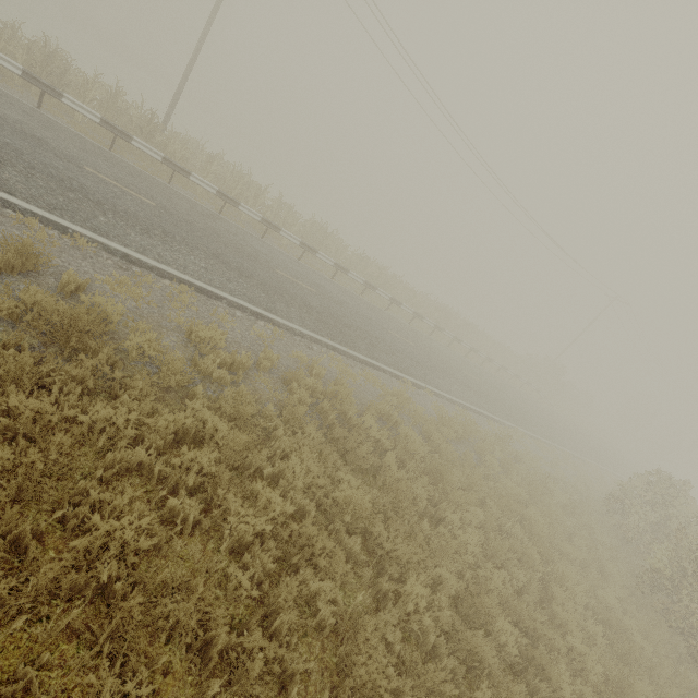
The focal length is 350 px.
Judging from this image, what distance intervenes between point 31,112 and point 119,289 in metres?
8.57

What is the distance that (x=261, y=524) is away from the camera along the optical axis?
4.29m

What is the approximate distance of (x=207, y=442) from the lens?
5.04 meters

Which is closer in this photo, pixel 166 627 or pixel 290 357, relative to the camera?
pixel 166 627

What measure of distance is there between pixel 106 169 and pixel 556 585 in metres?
15.8

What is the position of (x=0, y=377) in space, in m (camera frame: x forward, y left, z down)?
(3.89, 3.89, 0.32)

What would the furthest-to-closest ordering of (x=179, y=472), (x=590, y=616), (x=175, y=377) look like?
(x=590, y=616) → (x=175, y=377) → (x=179, y=472)

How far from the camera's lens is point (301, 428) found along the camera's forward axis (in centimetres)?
659

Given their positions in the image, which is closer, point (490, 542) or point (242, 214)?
point (490, 542)

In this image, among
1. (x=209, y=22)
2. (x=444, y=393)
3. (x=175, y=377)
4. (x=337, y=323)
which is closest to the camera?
(x=175, y=377)

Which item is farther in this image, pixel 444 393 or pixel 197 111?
pixel 197 111

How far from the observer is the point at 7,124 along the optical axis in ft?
27.7

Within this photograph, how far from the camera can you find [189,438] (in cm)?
487

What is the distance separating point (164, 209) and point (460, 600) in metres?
12.0

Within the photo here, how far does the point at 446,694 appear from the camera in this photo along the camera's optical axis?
4.13m

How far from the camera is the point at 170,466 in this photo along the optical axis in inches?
179

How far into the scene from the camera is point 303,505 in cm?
515

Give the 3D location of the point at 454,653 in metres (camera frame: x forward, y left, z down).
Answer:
(4.79, -1.45, 4.19)

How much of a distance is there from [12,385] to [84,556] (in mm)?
1956
